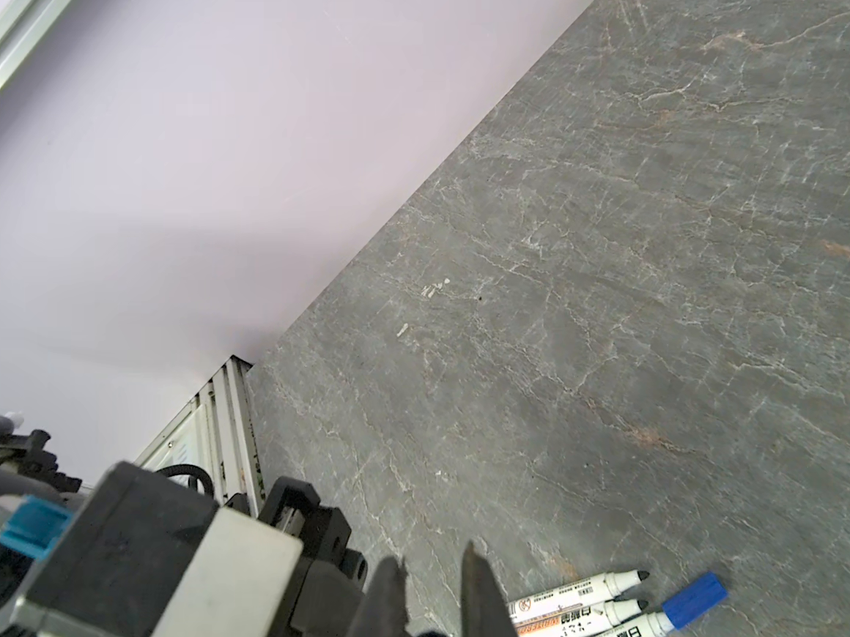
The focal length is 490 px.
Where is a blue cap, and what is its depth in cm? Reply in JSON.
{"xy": [703, 593], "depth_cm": 27.3}
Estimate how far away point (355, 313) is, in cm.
59.4
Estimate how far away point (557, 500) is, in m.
0.356
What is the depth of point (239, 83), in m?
0.535
